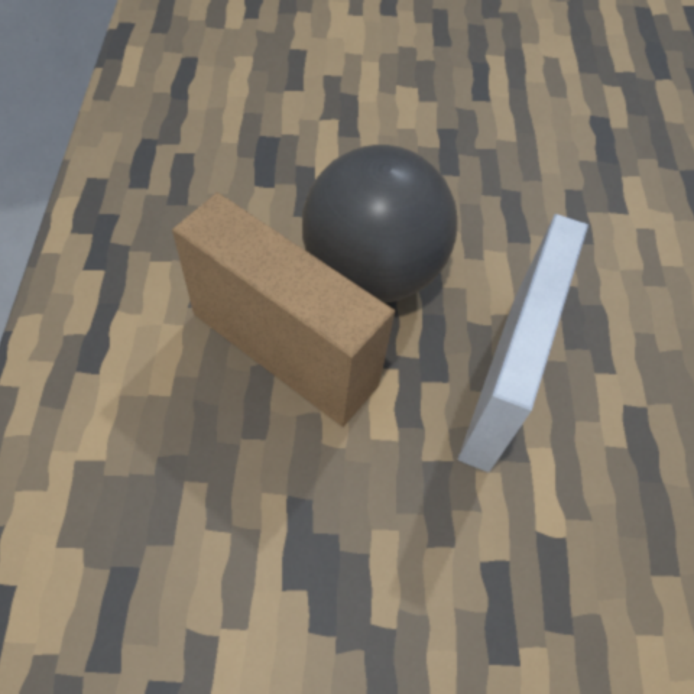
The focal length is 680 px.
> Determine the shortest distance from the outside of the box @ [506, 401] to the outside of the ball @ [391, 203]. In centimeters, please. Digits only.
3.3
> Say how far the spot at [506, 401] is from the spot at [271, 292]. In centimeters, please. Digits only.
8.9
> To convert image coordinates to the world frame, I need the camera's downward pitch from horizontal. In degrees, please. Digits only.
60
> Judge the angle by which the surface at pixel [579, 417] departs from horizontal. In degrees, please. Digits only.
0
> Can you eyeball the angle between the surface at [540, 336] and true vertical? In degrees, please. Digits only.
90
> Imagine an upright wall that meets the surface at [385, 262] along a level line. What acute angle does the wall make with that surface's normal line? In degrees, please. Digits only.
65
